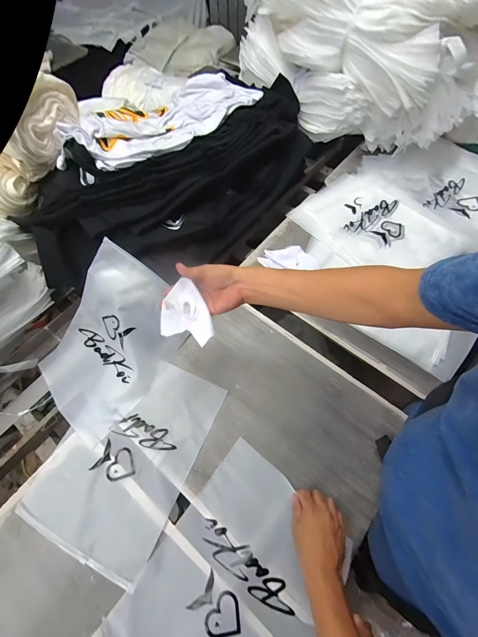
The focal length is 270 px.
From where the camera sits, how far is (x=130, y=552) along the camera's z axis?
48.4 cm

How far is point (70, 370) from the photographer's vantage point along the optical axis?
24.62 inches

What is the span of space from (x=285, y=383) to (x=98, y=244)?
20.86 inches

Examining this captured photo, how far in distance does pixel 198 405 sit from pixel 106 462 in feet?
0.69

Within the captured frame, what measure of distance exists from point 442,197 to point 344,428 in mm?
746

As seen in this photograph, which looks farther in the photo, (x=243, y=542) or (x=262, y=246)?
(x=262, y=246)

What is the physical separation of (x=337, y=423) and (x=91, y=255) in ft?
2.18

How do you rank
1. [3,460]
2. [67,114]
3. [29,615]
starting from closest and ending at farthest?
1. [29,615]
2. [3,460]
3. [67,114]

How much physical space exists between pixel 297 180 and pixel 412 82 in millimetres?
345

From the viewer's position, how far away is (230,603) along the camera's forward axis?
17.82 inches

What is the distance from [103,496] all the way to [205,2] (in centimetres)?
262.3

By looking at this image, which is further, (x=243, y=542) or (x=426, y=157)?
(x=426, y=157)

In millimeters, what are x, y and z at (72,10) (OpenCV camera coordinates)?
(-938, -1735, 1528)

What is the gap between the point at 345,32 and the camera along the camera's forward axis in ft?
2.31

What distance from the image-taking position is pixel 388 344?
2.076 feet

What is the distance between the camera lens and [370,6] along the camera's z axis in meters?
0.68

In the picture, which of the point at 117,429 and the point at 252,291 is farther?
the point at 117,429

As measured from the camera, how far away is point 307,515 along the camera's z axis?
0.45 meters

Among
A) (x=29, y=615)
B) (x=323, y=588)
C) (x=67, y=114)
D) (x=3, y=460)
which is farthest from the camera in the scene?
(x=67, y=114)

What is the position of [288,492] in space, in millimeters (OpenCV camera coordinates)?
(94, 332, 518)

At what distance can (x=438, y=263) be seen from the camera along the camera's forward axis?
33.0cm

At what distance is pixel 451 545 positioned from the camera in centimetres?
26.5

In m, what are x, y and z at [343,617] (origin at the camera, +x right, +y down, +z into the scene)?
(0.137, 0.393, 0.356)
